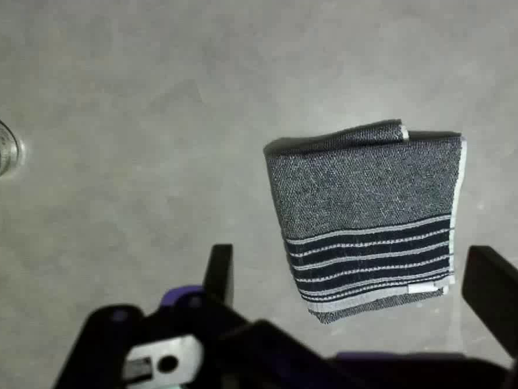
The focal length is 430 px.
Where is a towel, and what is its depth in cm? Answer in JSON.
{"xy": [366, 179], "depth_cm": 53.3}
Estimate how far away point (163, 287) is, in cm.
64.0
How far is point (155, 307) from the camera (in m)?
0.65
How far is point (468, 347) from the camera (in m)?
0.68
